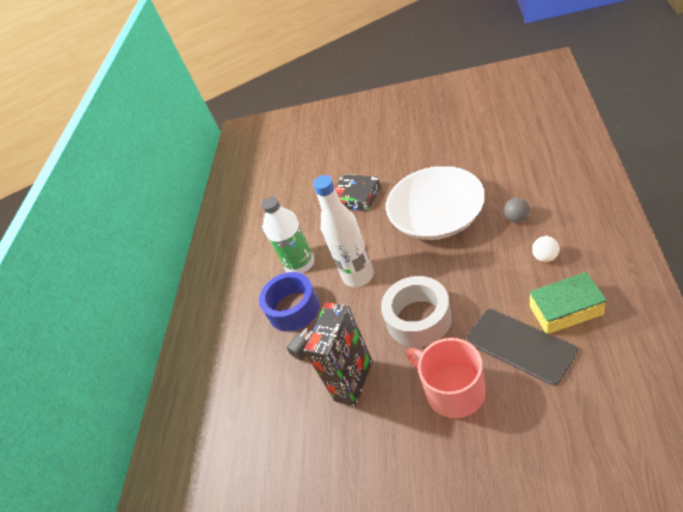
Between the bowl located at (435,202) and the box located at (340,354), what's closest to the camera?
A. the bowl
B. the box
B
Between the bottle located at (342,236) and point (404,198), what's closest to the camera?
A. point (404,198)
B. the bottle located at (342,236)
B
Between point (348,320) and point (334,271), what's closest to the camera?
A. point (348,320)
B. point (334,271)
A
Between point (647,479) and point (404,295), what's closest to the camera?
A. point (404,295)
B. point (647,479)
B
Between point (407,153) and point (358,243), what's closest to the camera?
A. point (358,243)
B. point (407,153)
A
